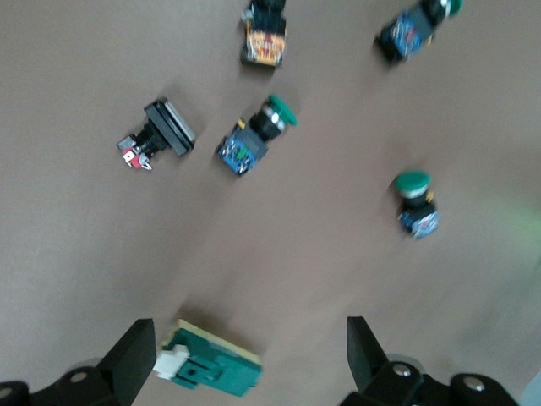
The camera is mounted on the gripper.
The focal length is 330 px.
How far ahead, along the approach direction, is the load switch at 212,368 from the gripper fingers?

Still 186 mm.

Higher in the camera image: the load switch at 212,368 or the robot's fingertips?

The robot's fingertips are higher in the camera image.

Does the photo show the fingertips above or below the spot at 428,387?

The fingertips appear above the spot at 428,387 in the photo.

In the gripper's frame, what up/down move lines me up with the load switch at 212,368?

It's 147 mm down.

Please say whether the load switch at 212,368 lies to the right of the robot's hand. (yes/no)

no

